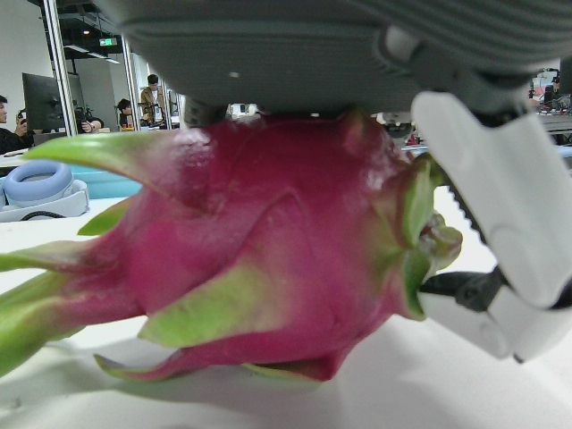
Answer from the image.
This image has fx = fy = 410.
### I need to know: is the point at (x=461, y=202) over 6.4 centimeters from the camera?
yes

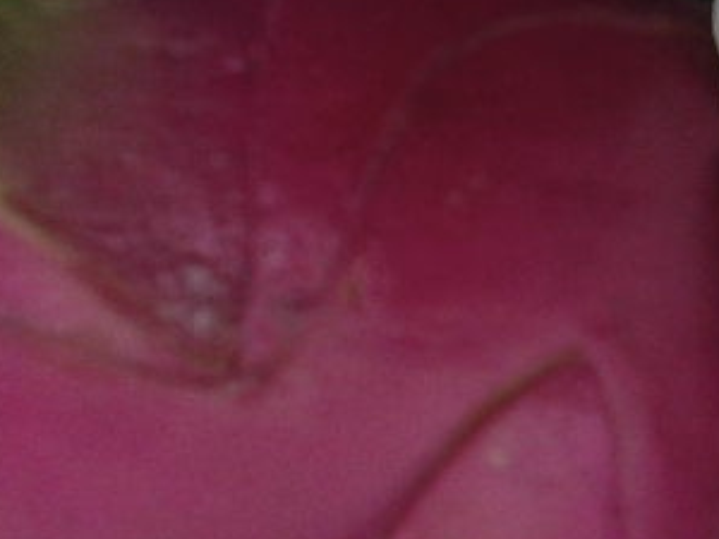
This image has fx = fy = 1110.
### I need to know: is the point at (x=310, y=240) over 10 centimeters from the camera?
no

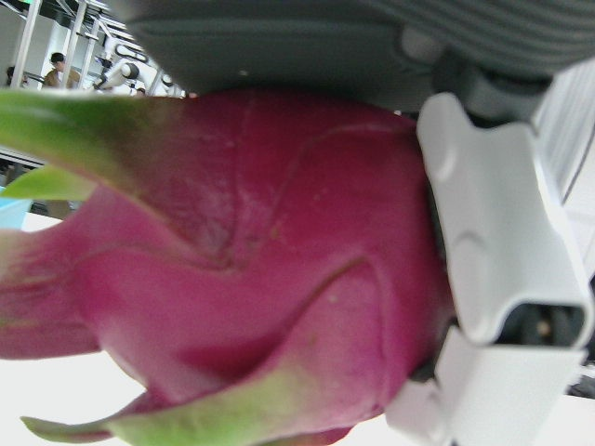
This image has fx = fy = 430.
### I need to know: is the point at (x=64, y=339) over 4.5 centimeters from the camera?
yes

